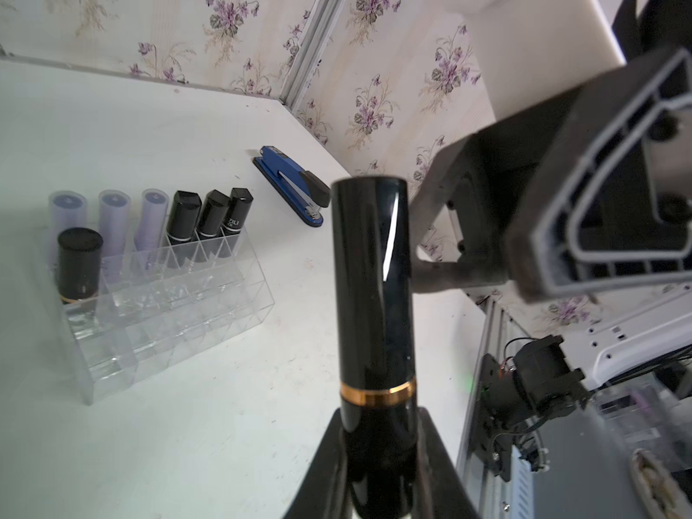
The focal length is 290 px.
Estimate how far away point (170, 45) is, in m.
0.51
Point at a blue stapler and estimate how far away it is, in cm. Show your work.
Pixel: (297, 184)
Edge pixels: (261, 149), (319, 207)
Apparent span = √((319 − 261)² + (207 − 149)²) = 82 px
True span ≈ 13.7 cm
Distance = focal length × true span ÷ apparent span = 290 × 13.7 ÷ 82 = 48.5 cm
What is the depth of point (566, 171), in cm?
6.5
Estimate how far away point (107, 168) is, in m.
0.33
